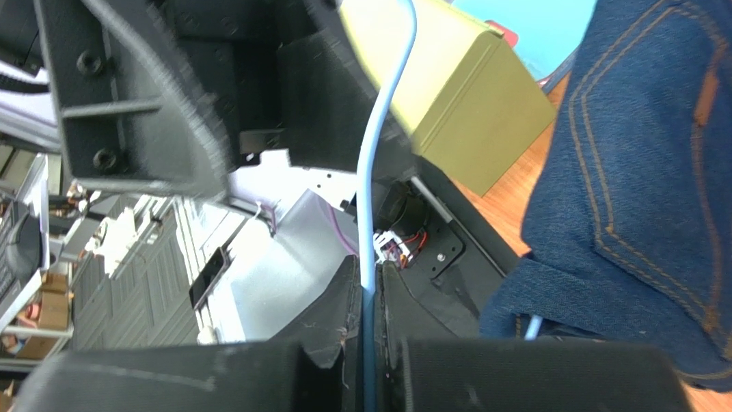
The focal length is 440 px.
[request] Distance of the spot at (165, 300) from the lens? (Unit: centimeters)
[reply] 295
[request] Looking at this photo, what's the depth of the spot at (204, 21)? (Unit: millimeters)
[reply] 167
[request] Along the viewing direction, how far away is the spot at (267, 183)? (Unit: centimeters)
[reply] 91
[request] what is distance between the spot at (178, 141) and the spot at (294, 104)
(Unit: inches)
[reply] 3
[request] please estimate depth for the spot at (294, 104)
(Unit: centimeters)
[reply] 18
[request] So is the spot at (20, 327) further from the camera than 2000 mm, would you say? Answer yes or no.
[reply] Yes
